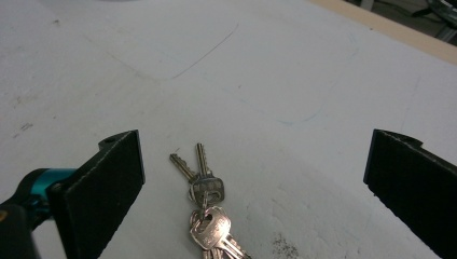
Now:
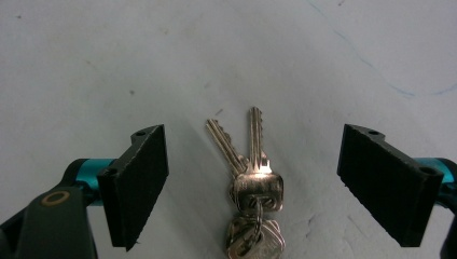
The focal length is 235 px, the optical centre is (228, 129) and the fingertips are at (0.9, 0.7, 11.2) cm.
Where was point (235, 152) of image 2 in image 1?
[189, 170]
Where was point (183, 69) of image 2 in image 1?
[153, 130]
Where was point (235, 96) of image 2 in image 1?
[186, 139]
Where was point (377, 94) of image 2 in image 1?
[271, 126]
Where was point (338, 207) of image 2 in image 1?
[264, 194]
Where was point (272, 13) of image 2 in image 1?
[202, 96]
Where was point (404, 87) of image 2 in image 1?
[285, 120]
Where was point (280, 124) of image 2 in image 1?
[216, 150]
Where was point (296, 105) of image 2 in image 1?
[224, 138]
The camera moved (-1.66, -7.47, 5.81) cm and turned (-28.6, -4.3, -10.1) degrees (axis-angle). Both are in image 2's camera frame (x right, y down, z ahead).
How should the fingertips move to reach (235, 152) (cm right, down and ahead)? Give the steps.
Match in image 1: (189, 170)
Lens distortion: small
With the camera's turn undone = (189, 170) rotated by (28.6, 4.3, 10.1) degrees = (210, 44)
Parallax in y = 44 - 152 = -108 px
Pixels from centre = 44 - 129 = -85 px
Depth = (focal length * move down - pixels from centre * move ahead) / parallax = (235 * (-7.47) - (-85) * 5.81) / (-108) = (-1755.45 - (-493.85)) / (-108) = -1261.6 / (-108) = 11.7 cm
Right of the camera = (x - centre x) * depth / focal length = (235 - 228) * 11.7 / 235 = 0.3 cm
Down from the camera = (y - centre y) * depth / focal length = (152 - 129) * 11.7 / 235 = 1.1 cm
Offset = (right, down, depth) - fingertips = (0.3, 1.1, 11.7) - (0.9, 0.7, 11.2) = (-0.6, 0.4, 0.5) cm
Between the fingers? yes
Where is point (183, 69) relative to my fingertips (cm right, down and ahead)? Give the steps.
Match in image 1: (153, 130)
Lens distortion: small
With the camera's turn undone = (153, 130) rotated by (28.6, 4.3, 10.1) degrees = (175, -10)
Parallax in y = -10 - 69 = -79 px
Pixels from centre = -10 - 129 = -139 px
Depth = (focal length * move down - pixels from centre * move ahead) / parallax = (235 * (-7.47) - (-139) * 5.81) / (-79) = (-1755.45 - (-807.59)) / (-79) = -947.86 / (-79) = 12.0 cm
Right of the camera = (x - centre x) * depth / focal length = (183 - 228) * 12.0 / 235 = -2.3 cm
Down from the camera = (y - centre y) * depth / focal length = (69 - 129) * 12.0 / 235 = -3.1 cm
Offset = (right, down, depth) - fingertips = (-2.3, -3.1, 12.0) - (0.9, 0.7, 11.2) = (-3.2, -3.8, 0.8) cm
Between the fingers? no
